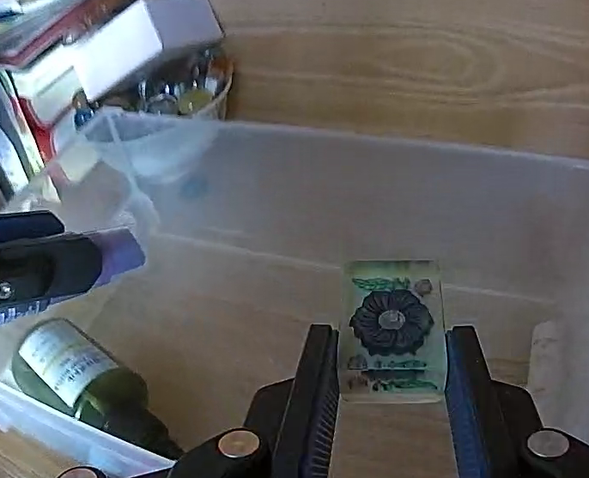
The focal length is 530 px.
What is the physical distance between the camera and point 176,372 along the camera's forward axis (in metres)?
0.239

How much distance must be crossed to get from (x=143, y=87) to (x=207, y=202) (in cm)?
9.4

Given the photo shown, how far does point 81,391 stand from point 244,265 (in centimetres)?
11.9

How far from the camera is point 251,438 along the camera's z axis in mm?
82

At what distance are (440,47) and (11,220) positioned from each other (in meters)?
0.245

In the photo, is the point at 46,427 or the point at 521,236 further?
the point at 521,236

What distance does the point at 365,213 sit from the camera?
0.247m

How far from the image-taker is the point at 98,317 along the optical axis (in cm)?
27.0

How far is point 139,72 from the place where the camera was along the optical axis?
0.299m

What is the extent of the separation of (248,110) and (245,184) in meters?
0.124

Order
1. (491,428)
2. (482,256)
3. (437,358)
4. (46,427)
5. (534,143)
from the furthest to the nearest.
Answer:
(534,143) > (482,256) > (46,427) > (437,358) > (491,428)

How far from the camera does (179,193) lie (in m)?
0.291

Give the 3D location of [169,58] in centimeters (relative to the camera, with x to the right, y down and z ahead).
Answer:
(-7.9, -10.7, 30.4)

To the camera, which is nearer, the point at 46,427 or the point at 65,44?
the point at 46,427

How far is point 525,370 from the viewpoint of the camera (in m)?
0.207

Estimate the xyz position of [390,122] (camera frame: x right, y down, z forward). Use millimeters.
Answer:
(62, -76, 337)

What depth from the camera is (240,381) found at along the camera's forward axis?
9.08 inches

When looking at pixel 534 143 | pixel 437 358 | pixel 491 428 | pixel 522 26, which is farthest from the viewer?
pixel 534 143

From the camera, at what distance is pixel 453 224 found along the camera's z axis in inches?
9.14

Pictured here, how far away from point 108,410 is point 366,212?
14.5 cm

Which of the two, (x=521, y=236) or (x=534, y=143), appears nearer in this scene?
(x=521, y=236)

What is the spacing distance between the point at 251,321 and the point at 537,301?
5.40 inches

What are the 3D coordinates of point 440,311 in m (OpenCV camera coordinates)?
(0.035, 0.018, 0.124)
